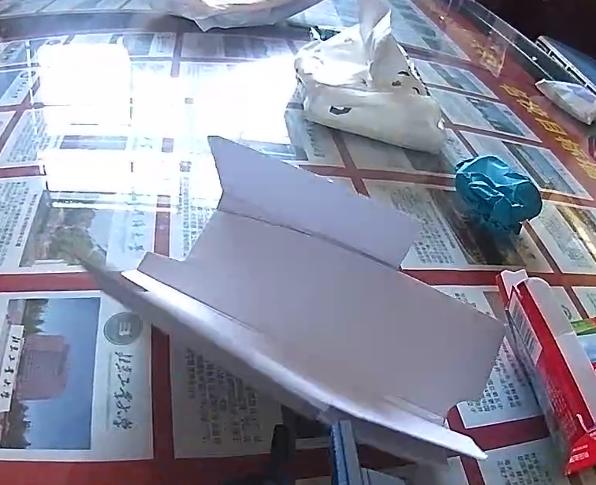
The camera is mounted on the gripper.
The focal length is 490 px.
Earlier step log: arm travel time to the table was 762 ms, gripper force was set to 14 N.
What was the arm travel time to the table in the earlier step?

The arm travel time to the table was 762 ms.

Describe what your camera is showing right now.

A folded sheet of white paper stands on a glossy table covered with printed pictures and Chinese text, with a tissue pack, a crumpled blue ball and a red and white box around it.

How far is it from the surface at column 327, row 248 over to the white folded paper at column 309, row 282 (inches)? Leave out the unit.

0.5

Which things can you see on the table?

Folded paper, tissue pack, crumpled ball, red and white box

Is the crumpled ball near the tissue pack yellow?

No, it's teal blue.

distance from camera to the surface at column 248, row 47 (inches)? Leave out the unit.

16.3

